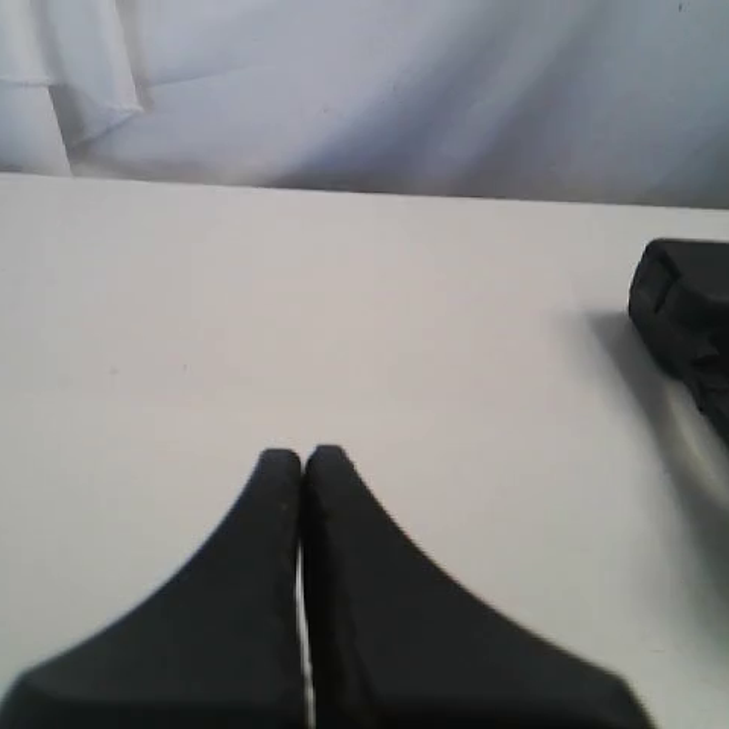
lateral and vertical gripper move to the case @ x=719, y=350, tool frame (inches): 9.1 right, 3.3 down
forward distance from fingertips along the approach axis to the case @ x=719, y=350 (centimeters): 28.5
